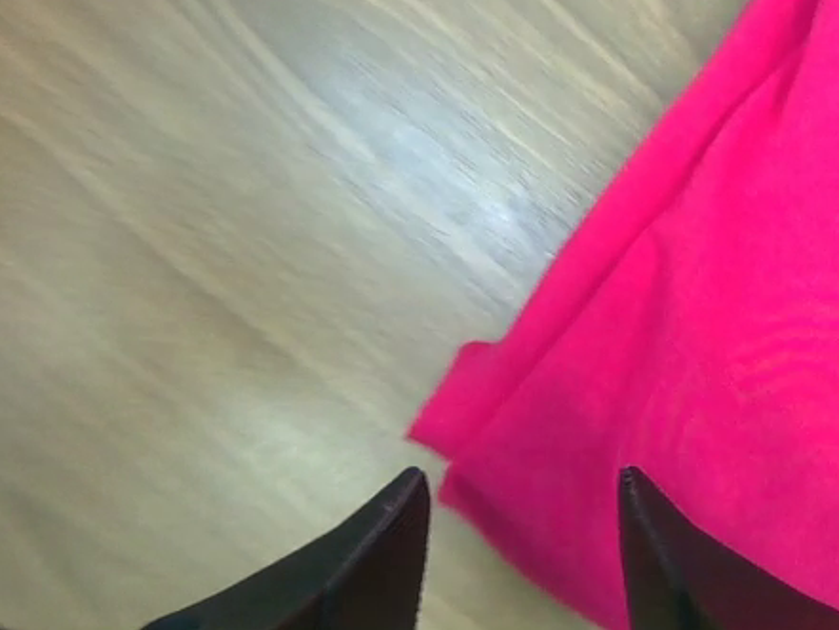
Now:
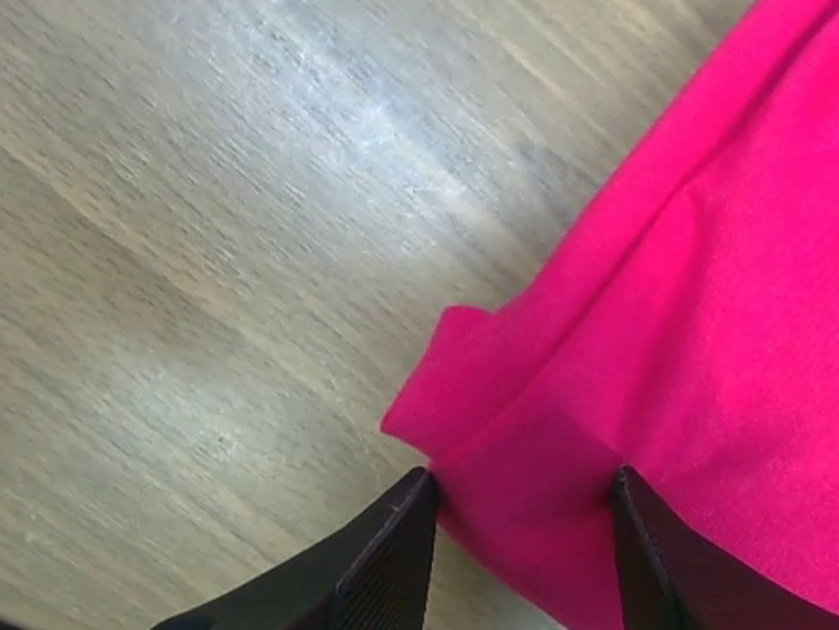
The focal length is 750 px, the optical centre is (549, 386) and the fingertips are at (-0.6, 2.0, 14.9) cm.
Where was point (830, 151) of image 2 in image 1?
[763, 190]
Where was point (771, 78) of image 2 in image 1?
[704, 135]
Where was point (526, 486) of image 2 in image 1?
[520, 476]
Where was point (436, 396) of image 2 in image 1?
[449, 407]
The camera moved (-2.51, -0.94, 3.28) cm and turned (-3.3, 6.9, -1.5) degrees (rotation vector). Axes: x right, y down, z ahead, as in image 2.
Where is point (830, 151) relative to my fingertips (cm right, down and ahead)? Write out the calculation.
Same point in image 1: (763, 190)
Lens distortion: small
With the camera's turn undone = (763, 190) rotated by (3.3, -6.9, 1.5) degrees = (676, 154)
Parallax in x = 676 - 830 = -154 px
Pixels from centre = 676 - 549 = 127 px
Depth = (focal length * move right - pixels from centre * move ahead) / parallax = (750 * (-2.51) - 127 * 3.28) / (-154) = (-1882.5 - 416.56) / (-154) = -2299.06 / (-154) = 14.9 cm
Right of the camera = (x - centre x) * depth / focal length = (830 - 549) * 14.9 / 750 = 5.6 cm
Down from the camera = (y - centre y) * depth / focal length = (151 - 386) * 14.9 / 750 = -4.7 cm
From the fingertips = (right, down, depth) - fingertips = (5.6, -4.7, 14.9) - (-0.6, 2.0, 14.9) = (6.2, -6.7, 0.0) cm
Would closing now pinch that exact spot? no
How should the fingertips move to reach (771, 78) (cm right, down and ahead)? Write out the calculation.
Same point in image 1: (704, 135)
Lens distortion: small
With the camera's turn undone = (704, 135) rotated by (3.3, -6.9, 1.5) degrees = (621, 94)
Parallax in x = 621 - 771 = -150 px
Pixels from centre = 621 - 549 = 72 px
Depth = (focal length * move right - pixels from centre * move ahead) / parallax = (750 * (-2.51) - 72 * 3.28) / (-150) = (-1882.5 - 236.16) / (-150) = -2118.66 / (-150) = 14.1 cm
Right of the camera = (x - centre x) * depth / focal length = (771 - 549) * 14.1 / 750 = 4.2 cm
Down from the camera = (y - centre y) * depth / focal length = (78 - 386) * 14.1 / 750 = -5.8 cm
From the fingertips = (right, down, depth) - fingertips = (4.2, -5.8, 14.1) - (-0.6, 2.0, 14.9) = (4.8, -7.8, -0.8) cm
Would closing now pinch that exact spot? no
